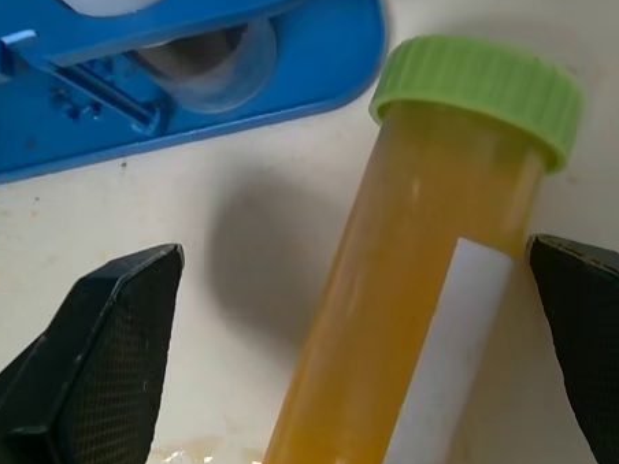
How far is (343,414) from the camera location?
0.280ft

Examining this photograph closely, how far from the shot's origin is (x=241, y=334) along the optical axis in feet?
0.372

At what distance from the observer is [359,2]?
0.112 meters

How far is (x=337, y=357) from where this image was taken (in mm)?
87

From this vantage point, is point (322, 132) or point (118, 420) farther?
point (322, 132)

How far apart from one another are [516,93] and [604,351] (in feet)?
0.130

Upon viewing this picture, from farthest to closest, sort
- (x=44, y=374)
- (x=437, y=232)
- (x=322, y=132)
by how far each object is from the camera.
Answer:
(x=322, y=132), (x=437, y=232), (x=44, y=374)

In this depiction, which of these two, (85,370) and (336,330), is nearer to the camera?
(85,370)

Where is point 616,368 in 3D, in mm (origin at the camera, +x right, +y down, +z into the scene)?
(42, 19, 74)

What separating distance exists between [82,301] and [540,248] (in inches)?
2.93

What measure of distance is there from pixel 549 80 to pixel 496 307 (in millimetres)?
37

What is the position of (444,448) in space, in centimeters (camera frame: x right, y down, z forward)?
(2.2, 3.4, 8.8)

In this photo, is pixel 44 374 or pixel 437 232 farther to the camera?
pixel 437 232

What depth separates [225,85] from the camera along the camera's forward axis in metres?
0.106

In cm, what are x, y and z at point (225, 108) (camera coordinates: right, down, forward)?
(-1.8, -2.6, 11.4)

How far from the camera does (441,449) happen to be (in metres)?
0.088

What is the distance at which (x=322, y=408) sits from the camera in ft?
0.285

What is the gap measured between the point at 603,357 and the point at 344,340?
37mm

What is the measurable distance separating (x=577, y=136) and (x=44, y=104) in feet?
0.383

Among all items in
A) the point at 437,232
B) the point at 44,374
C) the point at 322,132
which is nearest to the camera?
the point at 44,374

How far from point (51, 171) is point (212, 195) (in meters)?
0.042

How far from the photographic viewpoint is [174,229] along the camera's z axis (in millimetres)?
120

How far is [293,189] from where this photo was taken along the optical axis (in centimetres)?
11.5
